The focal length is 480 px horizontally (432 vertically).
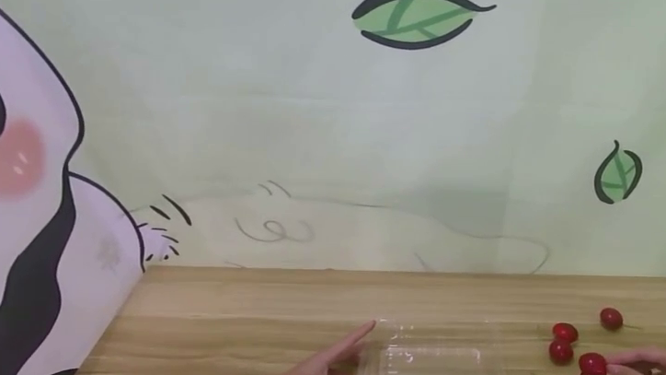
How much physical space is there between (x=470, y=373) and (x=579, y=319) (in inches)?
7.66

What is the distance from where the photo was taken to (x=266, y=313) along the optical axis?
29.00 inches

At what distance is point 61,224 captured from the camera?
0.65 meters

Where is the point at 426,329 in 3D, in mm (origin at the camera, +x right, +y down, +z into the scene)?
(125, 213, 626)

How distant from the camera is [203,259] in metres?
0.82

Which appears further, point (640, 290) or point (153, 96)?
point (640, 290)

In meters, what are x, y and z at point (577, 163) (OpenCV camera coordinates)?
(0.308, -0.035, 0.560)

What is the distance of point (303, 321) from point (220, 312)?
127mm

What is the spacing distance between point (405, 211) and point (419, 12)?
0.31 metres

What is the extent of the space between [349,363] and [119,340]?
33.1 cm

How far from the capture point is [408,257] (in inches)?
29.28

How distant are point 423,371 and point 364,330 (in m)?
0.10

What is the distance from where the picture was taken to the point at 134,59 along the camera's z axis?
569 mm

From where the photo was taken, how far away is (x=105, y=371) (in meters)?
0.69

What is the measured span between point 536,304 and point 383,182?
0.32 m

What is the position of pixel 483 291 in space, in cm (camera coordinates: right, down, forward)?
(23.4, 18.2, 71.5)

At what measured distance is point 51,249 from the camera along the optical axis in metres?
0.64

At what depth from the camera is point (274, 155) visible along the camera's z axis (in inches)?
24.72

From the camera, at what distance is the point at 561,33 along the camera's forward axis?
0.46 m

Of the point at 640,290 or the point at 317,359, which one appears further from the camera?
the point at 640,290
